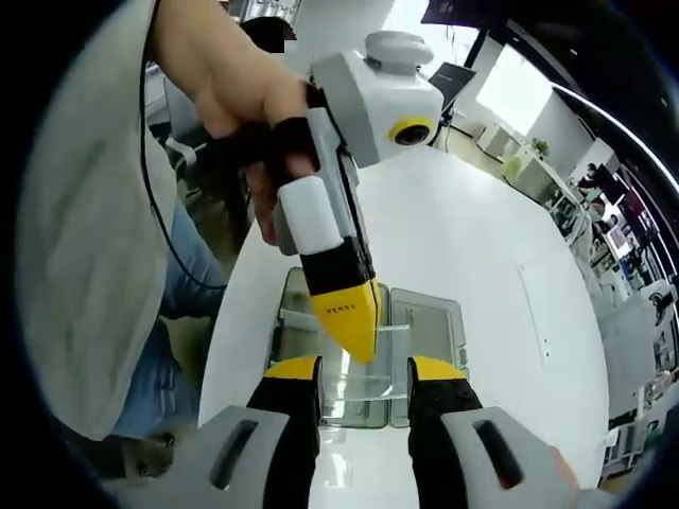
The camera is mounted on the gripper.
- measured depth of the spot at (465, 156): 293 centimeters
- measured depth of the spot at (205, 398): 17 centimeters
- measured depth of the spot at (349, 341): 11 centimeters
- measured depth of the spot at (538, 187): 289 centimeters
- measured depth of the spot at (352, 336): 11 centimeters
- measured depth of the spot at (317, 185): 8 centimeters
